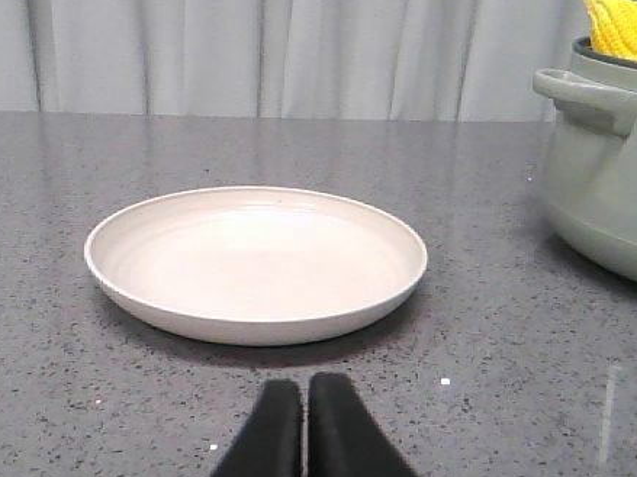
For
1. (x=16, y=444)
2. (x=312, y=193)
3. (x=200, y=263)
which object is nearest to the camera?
(x=16, y=444)

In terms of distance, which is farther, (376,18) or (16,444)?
(376,18)

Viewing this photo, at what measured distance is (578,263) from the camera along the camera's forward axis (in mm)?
492

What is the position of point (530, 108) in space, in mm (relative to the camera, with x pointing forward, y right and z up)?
(899, 261, 161)

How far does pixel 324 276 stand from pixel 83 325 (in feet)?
0.469

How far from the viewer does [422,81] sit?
0.870 meters

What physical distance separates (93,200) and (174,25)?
338 millimetres

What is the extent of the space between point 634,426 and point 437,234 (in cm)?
22.7

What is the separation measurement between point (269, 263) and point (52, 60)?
51.0 centimetres

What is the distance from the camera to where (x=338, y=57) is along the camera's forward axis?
0.857 m

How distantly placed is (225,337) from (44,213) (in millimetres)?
253

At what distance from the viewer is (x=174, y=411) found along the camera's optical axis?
1.042 ft

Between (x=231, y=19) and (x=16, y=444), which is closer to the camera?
(x=16, y=444)

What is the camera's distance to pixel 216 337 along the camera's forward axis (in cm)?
34.7

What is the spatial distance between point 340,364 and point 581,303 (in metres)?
0.167

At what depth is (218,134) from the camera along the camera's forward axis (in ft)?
2.544

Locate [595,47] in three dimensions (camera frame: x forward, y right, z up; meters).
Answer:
(0.476, 0.180, 0.124)

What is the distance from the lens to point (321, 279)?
1.426 feet

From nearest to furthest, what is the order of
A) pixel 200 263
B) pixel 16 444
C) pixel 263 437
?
pixel 263 437, pixel 16 444, pixel 200 263

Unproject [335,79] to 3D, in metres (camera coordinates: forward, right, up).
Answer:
(0.864, 0.021, 0.191)

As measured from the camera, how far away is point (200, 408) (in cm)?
32.1

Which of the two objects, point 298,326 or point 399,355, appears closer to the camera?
point 298,326

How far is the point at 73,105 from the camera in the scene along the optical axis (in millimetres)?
835
